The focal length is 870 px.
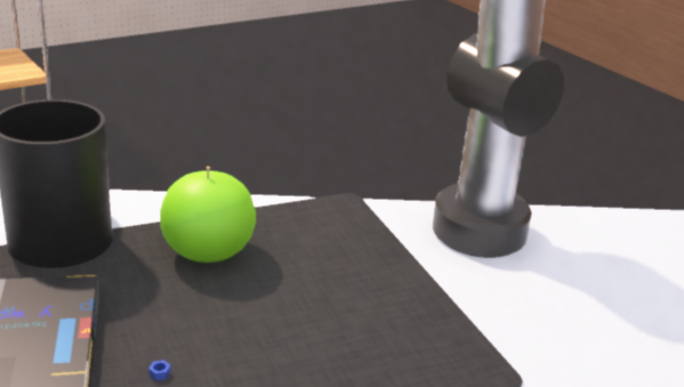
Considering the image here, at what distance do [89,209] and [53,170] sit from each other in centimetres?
5.0

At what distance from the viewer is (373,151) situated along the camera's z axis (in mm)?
2919

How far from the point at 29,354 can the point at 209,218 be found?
6.91 inches

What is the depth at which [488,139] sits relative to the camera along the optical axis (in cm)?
75.6

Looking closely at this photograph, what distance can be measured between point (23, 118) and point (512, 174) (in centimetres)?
42.4

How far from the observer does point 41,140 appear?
76.1cm

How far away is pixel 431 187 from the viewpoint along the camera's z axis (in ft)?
8.914

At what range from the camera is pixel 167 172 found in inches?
105.54

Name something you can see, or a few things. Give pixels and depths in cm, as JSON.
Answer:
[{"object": "nut", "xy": [160, 367], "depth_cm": 62.7}, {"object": "mug", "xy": [53, 182], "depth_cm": 69.3}]

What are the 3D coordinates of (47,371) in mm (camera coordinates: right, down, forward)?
(-196, 119, 587)

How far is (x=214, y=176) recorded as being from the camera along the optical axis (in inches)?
28.91

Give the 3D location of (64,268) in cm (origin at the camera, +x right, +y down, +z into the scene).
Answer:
(-23.0, 6.3, 73.1)

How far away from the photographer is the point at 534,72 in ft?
2.345

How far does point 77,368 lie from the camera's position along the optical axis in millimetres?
592
